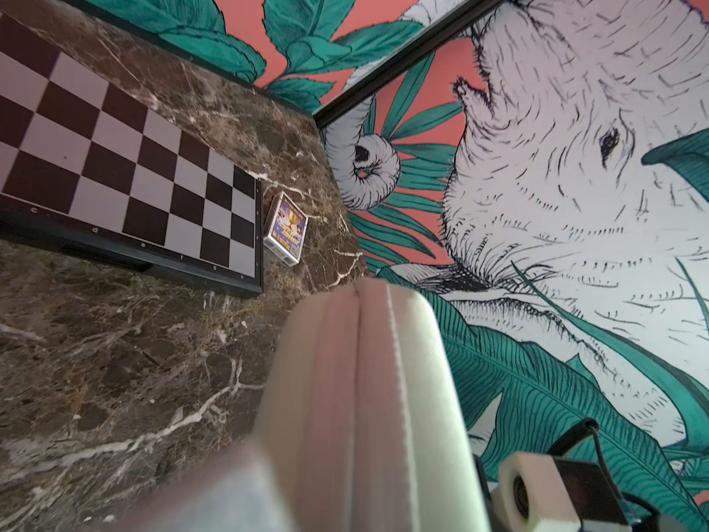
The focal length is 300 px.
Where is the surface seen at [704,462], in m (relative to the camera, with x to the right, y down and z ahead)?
(0.606, 0.318, 0.533)

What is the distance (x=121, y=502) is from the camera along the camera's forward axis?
0.204ft

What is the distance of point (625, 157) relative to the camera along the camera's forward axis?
508 mm

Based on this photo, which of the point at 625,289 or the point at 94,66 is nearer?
the point at 94,66

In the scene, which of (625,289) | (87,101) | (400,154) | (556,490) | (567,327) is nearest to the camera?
(556,490)

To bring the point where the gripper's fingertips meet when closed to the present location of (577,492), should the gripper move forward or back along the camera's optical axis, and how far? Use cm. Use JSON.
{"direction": "back", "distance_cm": 3.1}

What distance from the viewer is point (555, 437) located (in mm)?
625

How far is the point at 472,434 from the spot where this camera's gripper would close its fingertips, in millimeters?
727

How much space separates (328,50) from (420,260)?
1.436 feet

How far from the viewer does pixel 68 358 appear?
7.97 inches

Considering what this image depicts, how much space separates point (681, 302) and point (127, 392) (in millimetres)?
772

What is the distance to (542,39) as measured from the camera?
0.534 meters

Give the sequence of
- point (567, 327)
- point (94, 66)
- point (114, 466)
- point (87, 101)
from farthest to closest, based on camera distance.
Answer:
point (567, 327) → point (94, 66) → point (87, 101) → point (114, 466)

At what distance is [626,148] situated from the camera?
0.506 m

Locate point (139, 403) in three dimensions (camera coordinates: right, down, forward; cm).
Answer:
(-16.6, 9.9, 23.0)

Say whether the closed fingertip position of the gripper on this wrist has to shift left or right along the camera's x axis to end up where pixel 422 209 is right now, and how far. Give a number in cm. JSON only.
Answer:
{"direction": "right", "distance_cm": 15.3}

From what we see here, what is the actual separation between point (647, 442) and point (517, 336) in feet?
0.877

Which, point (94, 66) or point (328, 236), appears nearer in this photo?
point (94, 66)

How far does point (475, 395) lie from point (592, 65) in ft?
2.079

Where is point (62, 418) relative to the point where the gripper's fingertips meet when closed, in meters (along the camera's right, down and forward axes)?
(-0.187, 0.044, 0.095)

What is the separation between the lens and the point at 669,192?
19.30 inches

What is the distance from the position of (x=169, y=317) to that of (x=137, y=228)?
0.078m

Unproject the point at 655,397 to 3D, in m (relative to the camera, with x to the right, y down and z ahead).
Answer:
(0.536, 0.218, 0.544)

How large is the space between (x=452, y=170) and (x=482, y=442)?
57.1 cm

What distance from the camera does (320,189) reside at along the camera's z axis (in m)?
0.587

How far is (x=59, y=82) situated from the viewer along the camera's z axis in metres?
0.220
